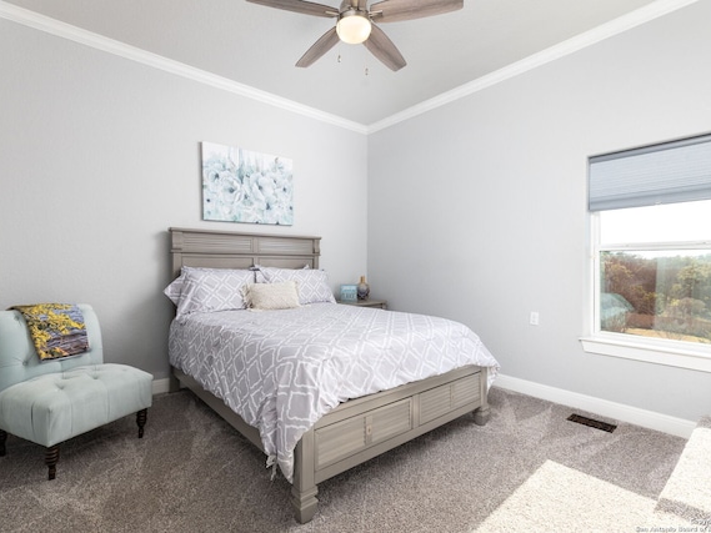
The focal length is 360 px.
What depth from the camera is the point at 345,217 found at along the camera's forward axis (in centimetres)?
449

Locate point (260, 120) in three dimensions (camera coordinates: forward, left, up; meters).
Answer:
(3.69, 0.99, 1.52)

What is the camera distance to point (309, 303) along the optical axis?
11.3 feet

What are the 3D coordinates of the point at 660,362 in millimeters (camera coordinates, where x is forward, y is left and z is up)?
(2522, -2070, -655)

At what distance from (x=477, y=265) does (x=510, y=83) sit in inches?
65.7

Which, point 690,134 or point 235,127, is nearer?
point 690,134

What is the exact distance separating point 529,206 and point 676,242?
1.00m

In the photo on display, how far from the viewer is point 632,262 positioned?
9.10ft

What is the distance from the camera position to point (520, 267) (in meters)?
3.24

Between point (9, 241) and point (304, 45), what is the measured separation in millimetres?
2619

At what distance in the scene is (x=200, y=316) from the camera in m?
2.72

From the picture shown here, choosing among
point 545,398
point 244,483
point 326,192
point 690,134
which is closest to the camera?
point 244,483

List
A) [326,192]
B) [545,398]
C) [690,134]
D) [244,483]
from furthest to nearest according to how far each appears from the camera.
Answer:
[326,192] > [545,398] > [690,134] > [244,483]

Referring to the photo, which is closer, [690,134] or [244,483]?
[244,483]

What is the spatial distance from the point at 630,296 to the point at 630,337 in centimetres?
31

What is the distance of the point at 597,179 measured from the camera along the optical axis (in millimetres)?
2835

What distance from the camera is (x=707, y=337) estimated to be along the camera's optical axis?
2449 mm

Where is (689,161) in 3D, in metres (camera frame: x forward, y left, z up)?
(2.45, -2.19, 0.69)

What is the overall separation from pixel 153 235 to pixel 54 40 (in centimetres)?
157

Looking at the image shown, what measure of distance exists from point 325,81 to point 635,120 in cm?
253

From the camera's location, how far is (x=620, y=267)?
283 centimetres

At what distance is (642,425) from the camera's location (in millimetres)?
2567

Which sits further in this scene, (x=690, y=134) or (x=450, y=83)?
(x=450, y=83)
